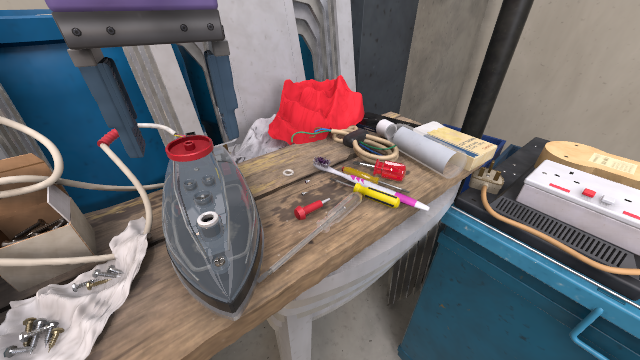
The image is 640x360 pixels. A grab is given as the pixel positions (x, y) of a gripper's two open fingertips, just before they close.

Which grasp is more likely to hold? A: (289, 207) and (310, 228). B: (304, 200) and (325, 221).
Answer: A

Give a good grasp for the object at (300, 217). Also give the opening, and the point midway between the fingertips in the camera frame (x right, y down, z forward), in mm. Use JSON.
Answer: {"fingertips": [[293, 224], [333, 199]], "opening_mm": 66, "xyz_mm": [-7, 37, 311]}

